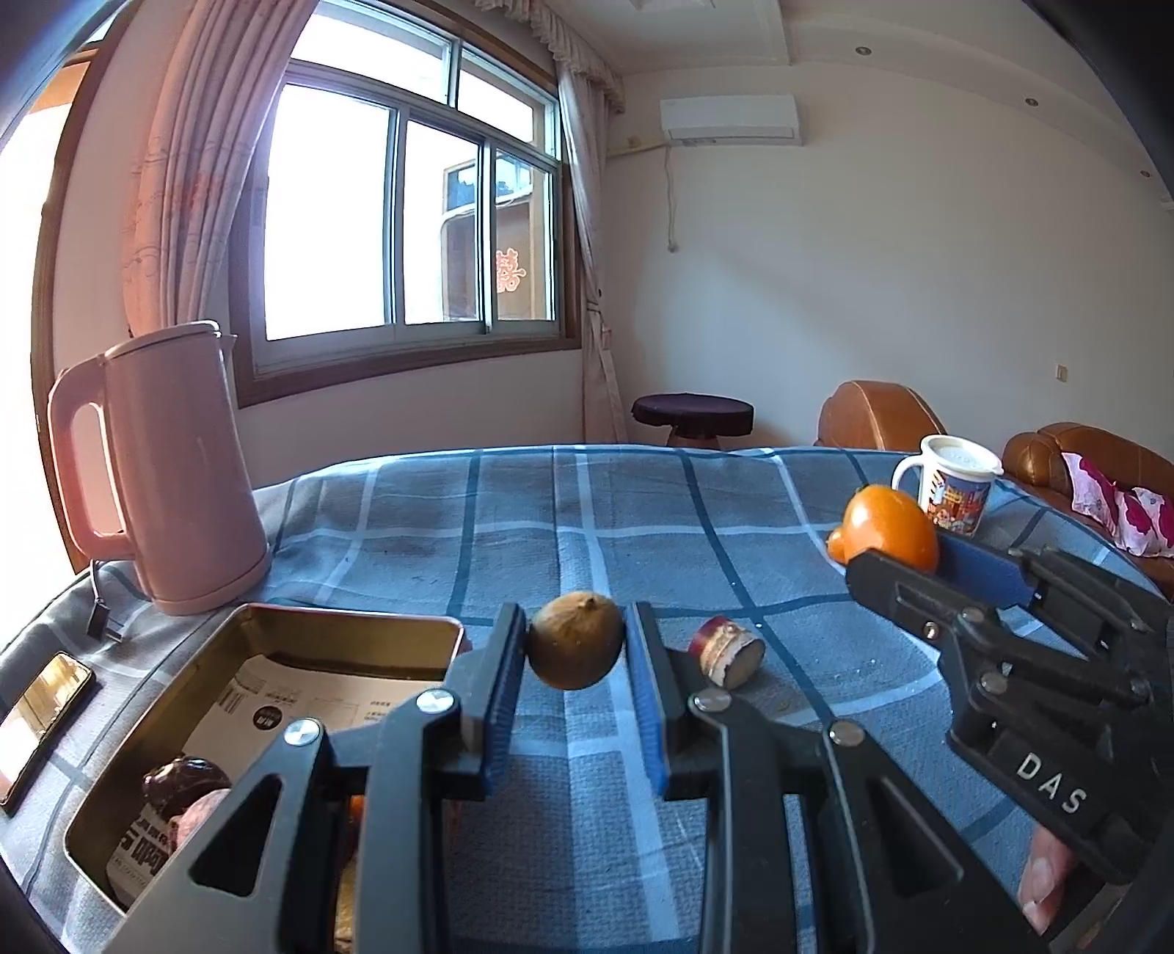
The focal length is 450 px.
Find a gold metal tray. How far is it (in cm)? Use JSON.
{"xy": [328, 641], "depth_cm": 21.8}
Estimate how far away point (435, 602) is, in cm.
30.2
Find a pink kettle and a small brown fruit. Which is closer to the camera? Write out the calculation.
Pink kettle: at (193, 538), depth ≈ 26.1 cm
Small brown fruit: at (577, 634), depth ≈ 11.1 cm
Comparison: 11.1 < 26.1
Closer: small brown fruit
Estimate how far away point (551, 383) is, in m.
2.15
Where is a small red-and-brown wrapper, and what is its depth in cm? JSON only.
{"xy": [727, 650], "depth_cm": 21.0}
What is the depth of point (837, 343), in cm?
199.0
